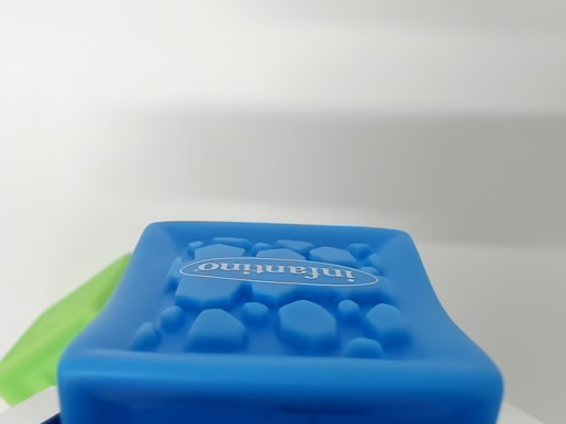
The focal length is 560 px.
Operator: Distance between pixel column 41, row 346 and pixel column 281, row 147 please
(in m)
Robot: 0.13
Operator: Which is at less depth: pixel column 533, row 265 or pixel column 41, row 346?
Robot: pixel column 41, row 346
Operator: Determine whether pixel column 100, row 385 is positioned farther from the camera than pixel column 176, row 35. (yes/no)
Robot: no
